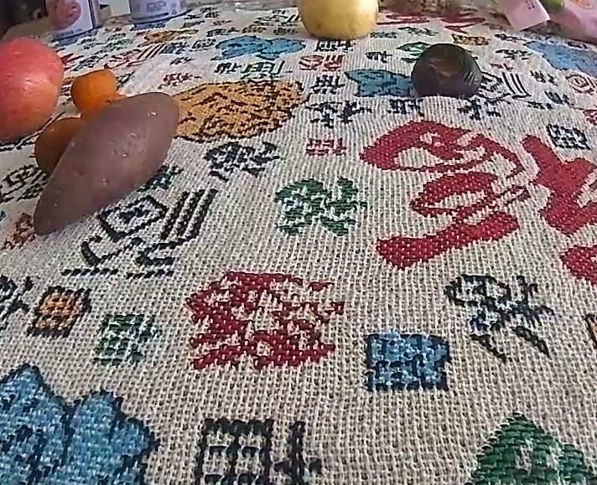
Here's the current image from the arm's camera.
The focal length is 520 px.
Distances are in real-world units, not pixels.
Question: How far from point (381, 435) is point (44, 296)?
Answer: My estimate is 12.5 centimeters.

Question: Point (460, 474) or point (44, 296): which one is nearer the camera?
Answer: Should be point (460, 474).

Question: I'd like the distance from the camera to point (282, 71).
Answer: Approximately 33.3 centimeters.

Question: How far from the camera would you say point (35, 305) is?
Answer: It's roughly 16.4 centimeters from the lens.

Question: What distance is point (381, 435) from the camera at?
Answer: Estimated at 11.6 centimeters.

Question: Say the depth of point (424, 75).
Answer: Depth: 28.1 centimeters.

